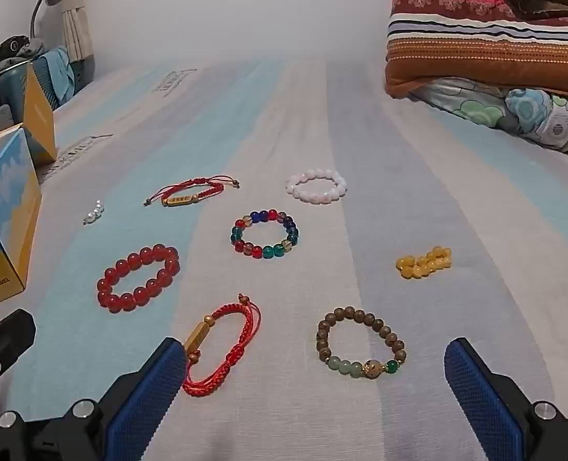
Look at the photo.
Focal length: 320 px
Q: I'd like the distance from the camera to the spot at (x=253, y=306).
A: Its depth is about 9.3 inches.
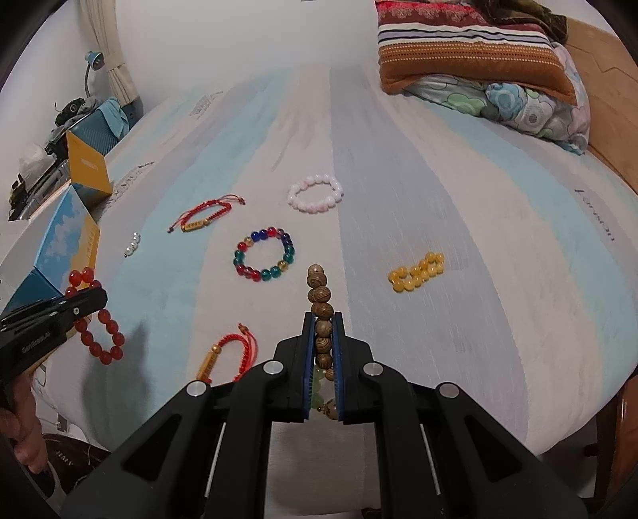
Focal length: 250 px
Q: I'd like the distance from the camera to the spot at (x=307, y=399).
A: Its depth is about 2.6 inches.
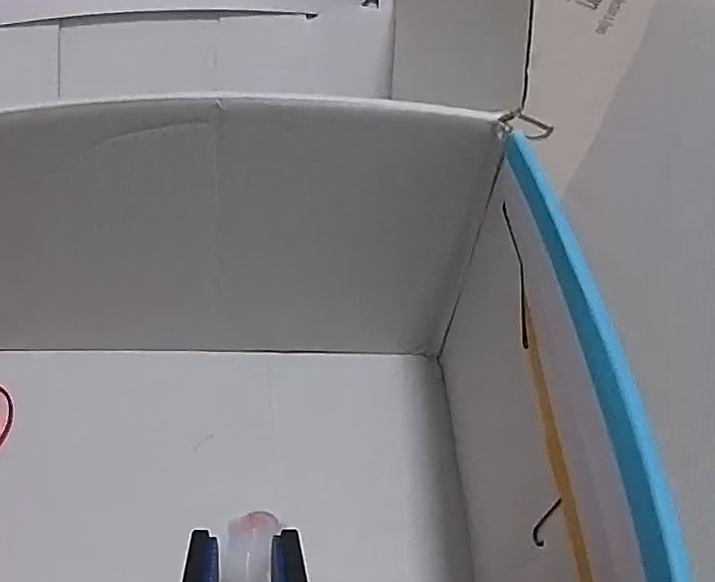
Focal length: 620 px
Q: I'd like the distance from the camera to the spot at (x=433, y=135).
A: Its depth is about 7.7 inches.
